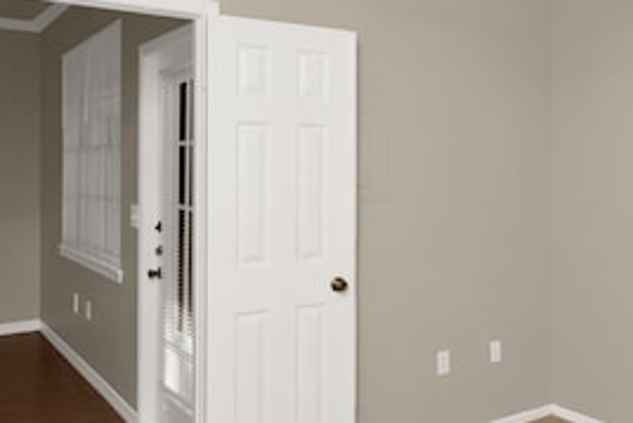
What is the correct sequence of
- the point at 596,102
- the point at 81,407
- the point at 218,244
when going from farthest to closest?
1. the point at 81,407
2. the point at 596,102
3. the point at 218,244

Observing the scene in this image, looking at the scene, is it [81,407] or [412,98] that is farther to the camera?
[81,407]

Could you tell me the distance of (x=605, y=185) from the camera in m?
3.84

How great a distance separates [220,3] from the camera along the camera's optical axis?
10.7 feet

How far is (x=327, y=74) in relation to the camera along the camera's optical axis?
342 cm

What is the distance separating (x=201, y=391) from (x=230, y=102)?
1.19 metres

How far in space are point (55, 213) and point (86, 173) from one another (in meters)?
1.14

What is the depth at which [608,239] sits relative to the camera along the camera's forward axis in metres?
3.85

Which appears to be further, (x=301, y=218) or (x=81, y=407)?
(x=81, y=407)

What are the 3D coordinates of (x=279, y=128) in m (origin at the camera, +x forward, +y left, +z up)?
(3.35, 0.14, 0.37)

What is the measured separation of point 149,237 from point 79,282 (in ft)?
5.86

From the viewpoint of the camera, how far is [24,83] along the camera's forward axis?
7330 mm

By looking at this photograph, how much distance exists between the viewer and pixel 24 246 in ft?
24.1

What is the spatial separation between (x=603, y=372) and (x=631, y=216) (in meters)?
0.89

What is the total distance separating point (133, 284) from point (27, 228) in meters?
3.13

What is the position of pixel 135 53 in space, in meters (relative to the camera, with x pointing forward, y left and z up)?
(4.56, 1.00, 0.93)

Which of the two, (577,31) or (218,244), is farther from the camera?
(577,31)

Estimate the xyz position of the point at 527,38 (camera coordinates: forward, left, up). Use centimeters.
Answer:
(408, -121, 99)

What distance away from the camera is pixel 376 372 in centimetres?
376

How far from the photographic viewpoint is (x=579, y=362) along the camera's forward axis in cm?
409

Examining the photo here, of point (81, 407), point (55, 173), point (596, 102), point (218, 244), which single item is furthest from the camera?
point (55, 173)

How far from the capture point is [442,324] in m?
3.94

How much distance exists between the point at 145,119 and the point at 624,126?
8.65ft
